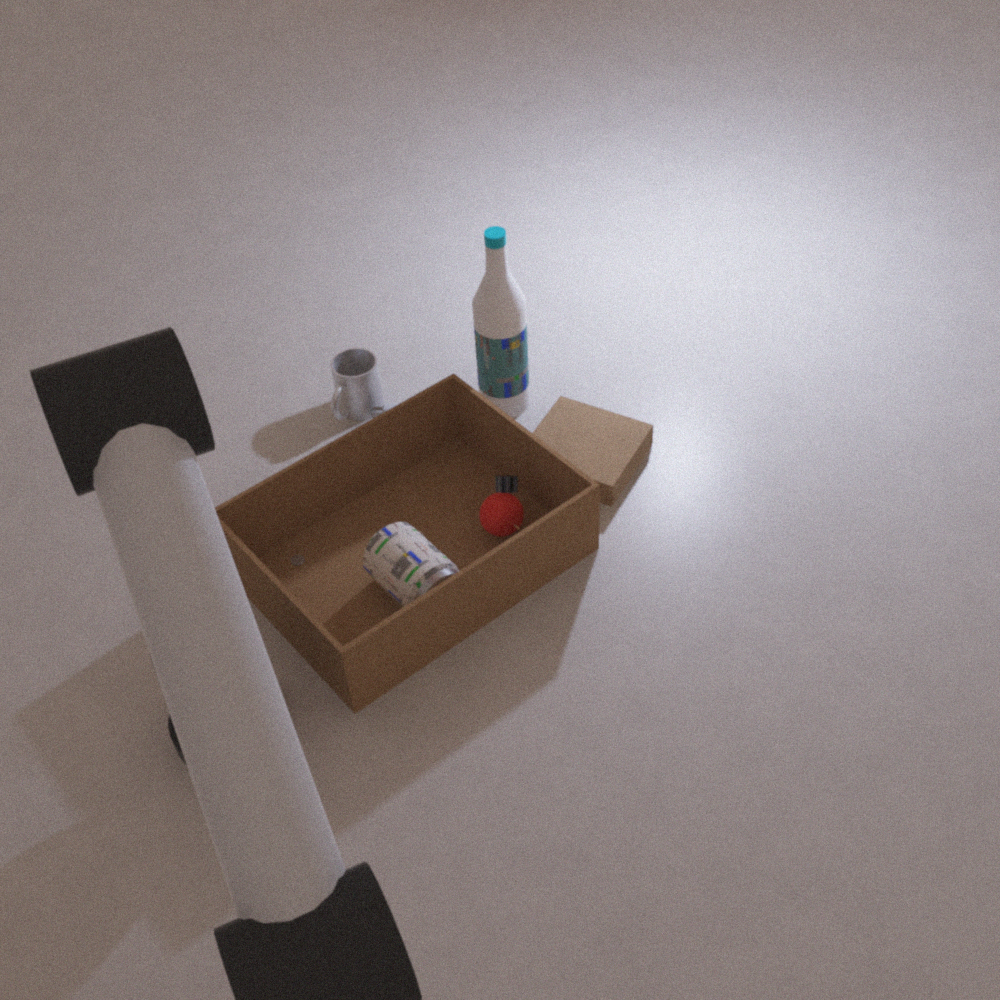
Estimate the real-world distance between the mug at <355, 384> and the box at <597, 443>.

It comes to 0.36 metres.

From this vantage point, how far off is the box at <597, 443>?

Approximately 1.76 metres.

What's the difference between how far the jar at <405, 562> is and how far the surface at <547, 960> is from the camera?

Depth difference is 0.28 metres.

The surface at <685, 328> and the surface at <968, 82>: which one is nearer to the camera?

I'd say the surface at <685, 328>.

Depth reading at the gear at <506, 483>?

I'd say 1.67 metres.

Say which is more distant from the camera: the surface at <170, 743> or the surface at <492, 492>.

The surface at <492, 492> is the more distant one.

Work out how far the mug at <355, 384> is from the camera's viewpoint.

About 1.83 metres from the camera.

